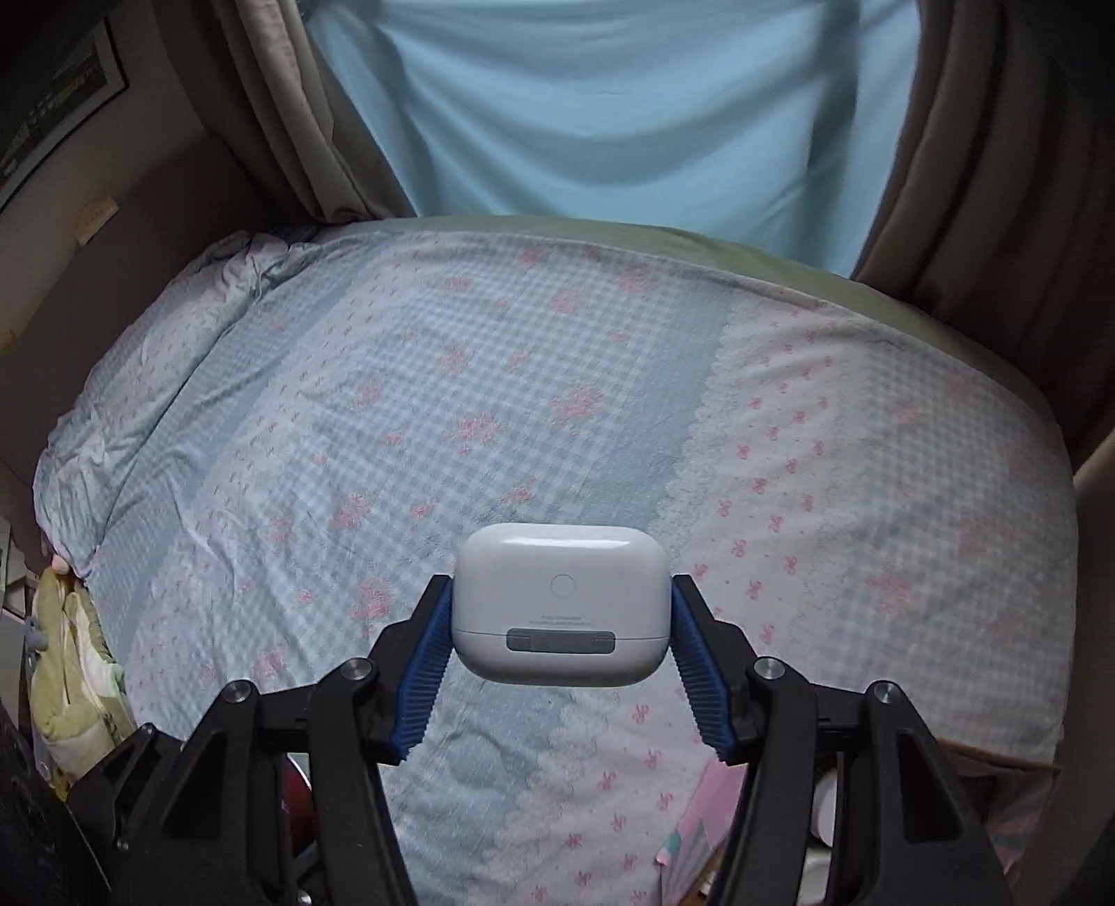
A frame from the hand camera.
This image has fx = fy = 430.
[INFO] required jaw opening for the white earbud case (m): 0.05
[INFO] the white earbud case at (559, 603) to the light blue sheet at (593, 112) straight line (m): 0.88
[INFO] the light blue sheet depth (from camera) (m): 0.60
